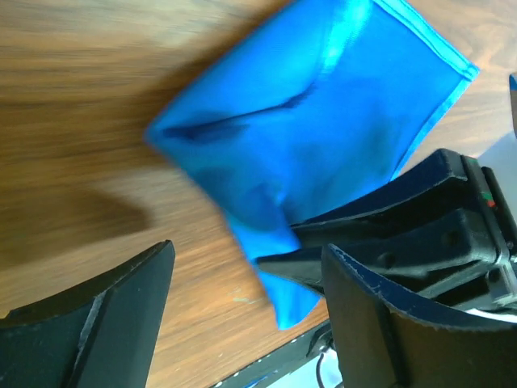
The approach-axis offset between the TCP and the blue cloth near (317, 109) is 69 millimeters.
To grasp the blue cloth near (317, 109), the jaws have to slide right.
